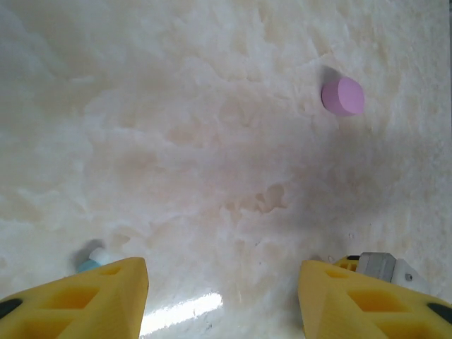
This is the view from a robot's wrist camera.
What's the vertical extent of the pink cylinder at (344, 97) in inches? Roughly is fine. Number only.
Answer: 1
